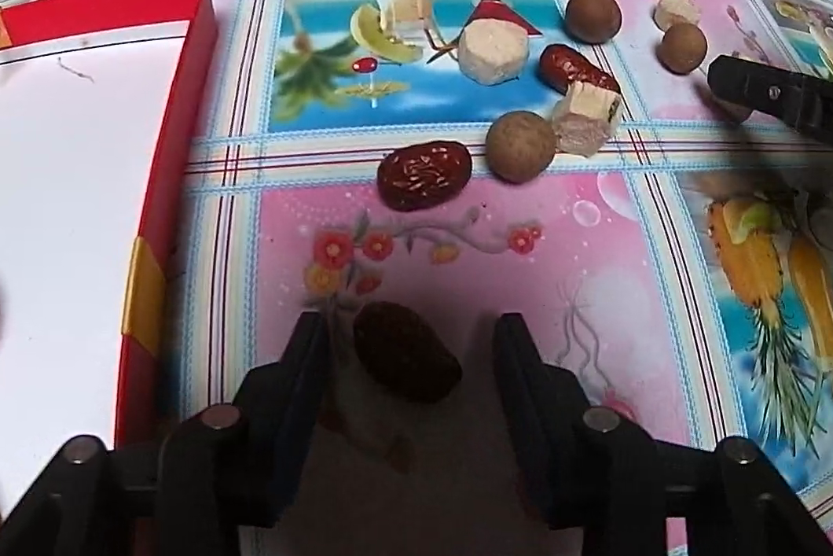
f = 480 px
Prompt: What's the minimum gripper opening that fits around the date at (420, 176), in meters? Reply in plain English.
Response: To fit around the date at (420, 176), the fingers should spread 0.018 m.

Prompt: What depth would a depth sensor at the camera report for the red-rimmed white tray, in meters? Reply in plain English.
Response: The z-distance from the camera to the red-rimmed white tray is 0.135 m.

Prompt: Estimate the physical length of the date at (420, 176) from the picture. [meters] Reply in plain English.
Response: In real life, the date at (420, 176) is about 0.027 m long.

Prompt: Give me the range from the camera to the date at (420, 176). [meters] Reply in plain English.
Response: The date at (420, 176) sits 0.130 m from the camera.

